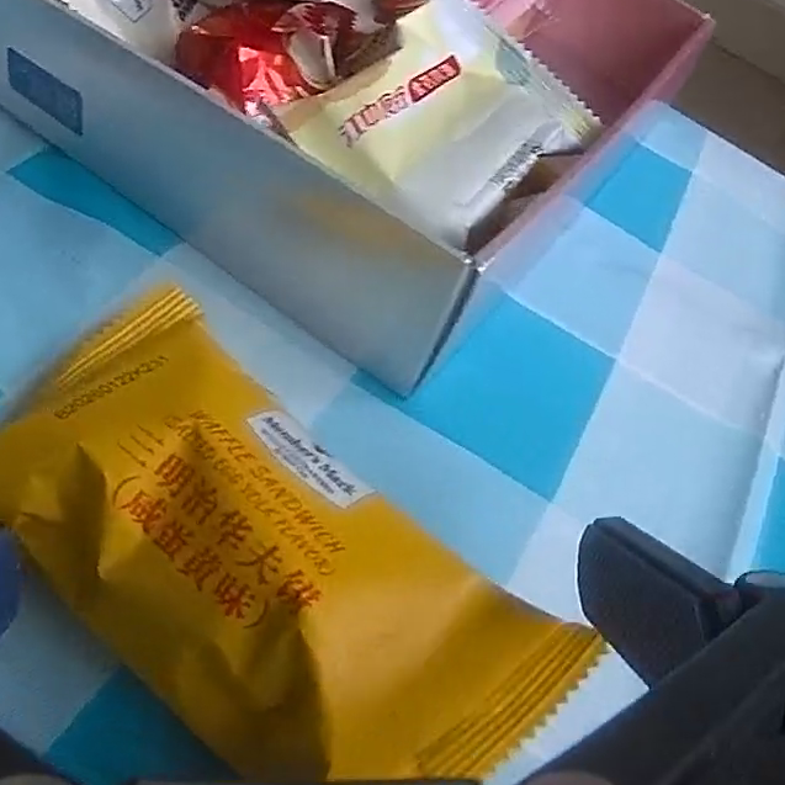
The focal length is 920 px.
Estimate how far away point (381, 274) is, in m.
0.195
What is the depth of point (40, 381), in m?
0.193
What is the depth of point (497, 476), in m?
0.205
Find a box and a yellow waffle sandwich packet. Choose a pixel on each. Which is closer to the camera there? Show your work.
Box: pixel (383, 293), depth ~ 19.9 cm
Yellow waffle sandwich packet: pixel (275, 599), depth ~ 12.0 cm
Depths: 12.0 < 19.9
Closer: yellow waffle sandwich packet
